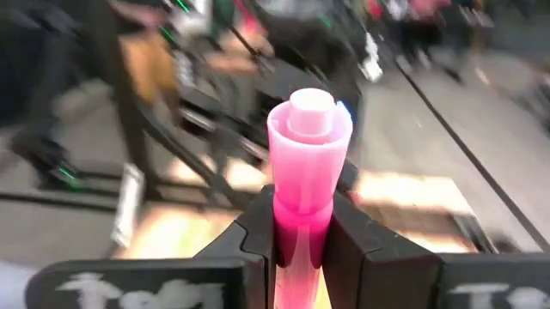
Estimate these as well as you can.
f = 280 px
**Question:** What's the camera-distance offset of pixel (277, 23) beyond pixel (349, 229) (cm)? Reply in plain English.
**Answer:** Pixel (277, 23) sits deeper in the scene than pixel (349, 229), by 18 cm.

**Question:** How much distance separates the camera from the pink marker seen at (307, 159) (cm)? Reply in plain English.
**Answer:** From the lens, the pink marker seen at (307, 159) is about 6 cm away.

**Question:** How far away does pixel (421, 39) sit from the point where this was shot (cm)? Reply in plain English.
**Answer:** From the look of it, pixel (421, 39) is 368 cm from the camera.

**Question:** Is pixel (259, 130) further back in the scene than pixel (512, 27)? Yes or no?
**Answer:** No

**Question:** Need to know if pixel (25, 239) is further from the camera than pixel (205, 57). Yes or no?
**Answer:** No

